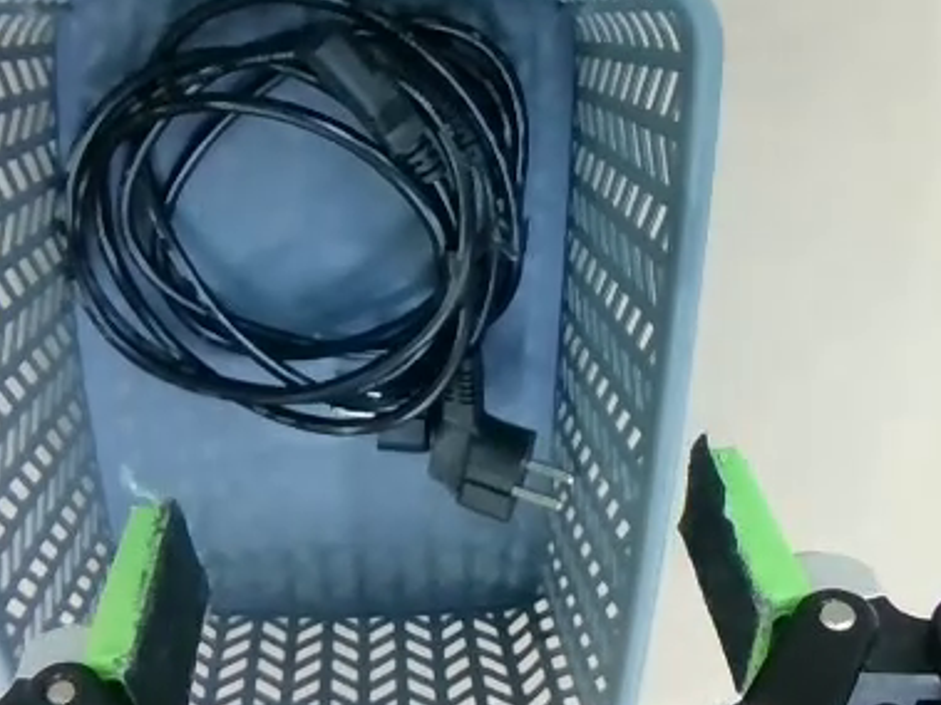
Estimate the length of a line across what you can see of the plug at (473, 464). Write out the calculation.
Actual size ≈ 3.7 cm
Edge pixels: (448, 485), (520, 428)
Size in pixels = sqrt((520 - 448)^2 + (485 - 428)^2) = 92 px
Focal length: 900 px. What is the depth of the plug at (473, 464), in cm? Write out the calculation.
Depth = focal length * actual size / size in pixels = 900 * 3.7 / 92 = 36.2 cm
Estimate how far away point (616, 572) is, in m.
0.292
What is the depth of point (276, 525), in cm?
39.5
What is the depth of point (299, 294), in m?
0.360
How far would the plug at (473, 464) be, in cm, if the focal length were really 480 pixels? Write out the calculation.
Depth = focal length * actual size / size in pixels = 480 * 3.7 / 92 = 19.3 cm
